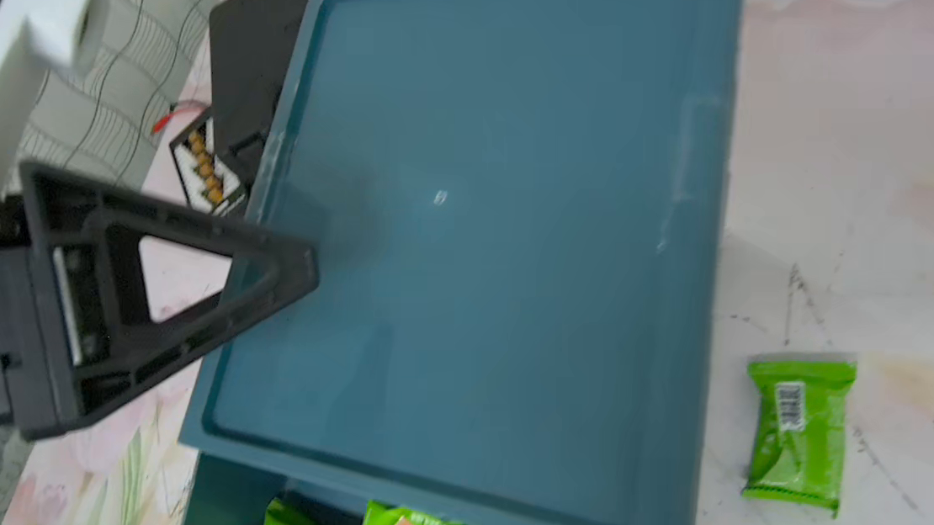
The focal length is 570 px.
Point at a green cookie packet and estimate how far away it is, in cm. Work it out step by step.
Location: (799, 454)
Endpoints: (786, 501), (803, 360)
Apparent size = √((803 - 786)² + (501 - 360)²) = 142 px
Actual size ≈ 7.7 cm
Distance from the camera = focal length × actual size / apparent size = 570 × 7.7 / 142 = 30.9 cm
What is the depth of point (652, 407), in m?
0.16
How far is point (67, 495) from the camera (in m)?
0.57
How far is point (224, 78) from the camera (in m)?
0.55
